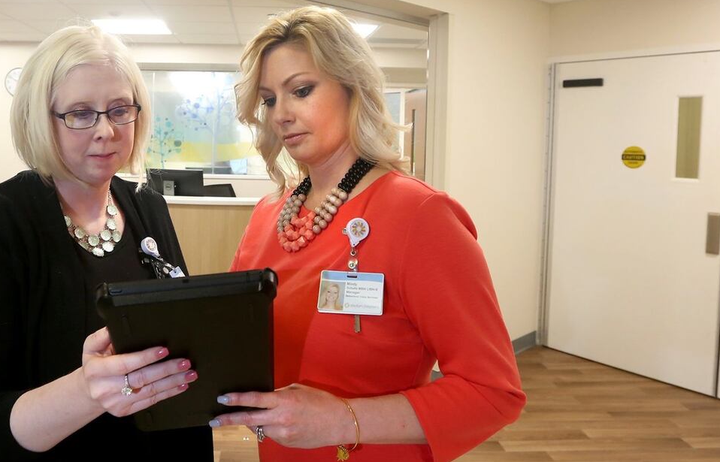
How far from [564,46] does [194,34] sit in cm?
427

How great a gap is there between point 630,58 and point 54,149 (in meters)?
4.91

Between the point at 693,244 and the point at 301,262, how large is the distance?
4.46 m

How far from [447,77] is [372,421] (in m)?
3.92

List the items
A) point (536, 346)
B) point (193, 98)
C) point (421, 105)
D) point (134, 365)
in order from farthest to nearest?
1. point (193, 98)
2. point (421, 105)
3. point (536, 346)
4. point (134, 365)

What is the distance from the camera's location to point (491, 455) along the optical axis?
3616 millimetres

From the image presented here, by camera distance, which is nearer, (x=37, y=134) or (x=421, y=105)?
(x=37, y=134)

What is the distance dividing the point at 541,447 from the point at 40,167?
3.41 metres

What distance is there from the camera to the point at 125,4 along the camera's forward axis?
5.53 m

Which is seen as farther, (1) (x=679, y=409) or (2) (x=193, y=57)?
(2) (x=193, y=57)

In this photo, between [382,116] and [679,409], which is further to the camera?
[679,409]

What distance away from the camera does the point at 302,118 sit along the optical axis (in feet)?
3.97

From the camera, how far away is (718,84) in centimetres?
470

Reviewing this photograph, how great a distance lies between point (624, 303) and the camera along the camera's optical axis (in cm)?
526

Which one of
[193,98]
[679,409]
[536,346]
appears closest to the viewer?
[679,409]

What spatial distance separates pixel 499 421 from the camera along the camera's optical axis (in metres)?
1.08

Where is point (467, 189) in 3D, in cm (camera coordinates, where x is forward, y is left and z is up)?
(488, -80, 32)

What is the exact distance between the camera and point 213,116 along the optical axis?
9643 mm

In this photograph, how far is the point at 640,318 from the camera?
5186mm

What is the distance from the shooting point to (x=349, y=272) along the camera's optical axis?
3.66ft

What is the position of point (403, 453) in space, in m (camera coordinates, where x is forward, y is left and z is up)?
(1.14, -0.07, -0.39)

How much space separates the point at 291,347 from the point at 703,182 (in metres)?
4.49

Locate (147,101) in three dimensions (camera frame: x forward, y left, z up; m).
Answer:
(1.24, 0.44, 0.27)
